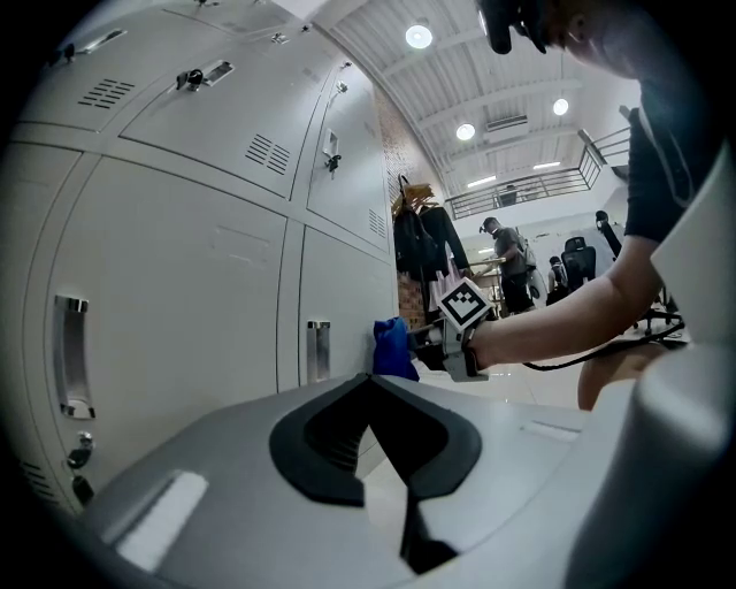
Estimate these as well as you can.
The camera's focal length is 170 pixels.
From point (x=230, y=247) to the cloth at (x=393, y=350) it is twenty-eight centimetres.
Comparing point (x=268, y=208) and the cloth at (x=393, y=350), the more distant object is the cloth at (x=393, y=350).
When point (x=299, y=312) and point (x=230, y=247) are compared by camera distance, the farther is point (x=299, y=312).
The depth of point (x=361, y=327) is thirty-two centimetres.
Comparing how far point (x=464, y=152) and point (x=284, y=234) are from the camera, the farther is point (x=464, y=152).
A straight line from point (x=284, y=234) to point (x=526, y=342) would be thirty-seven centimetres long.
Relative to the camera, point (x=526, y=342) sits at a depth of nineteen centimetres.
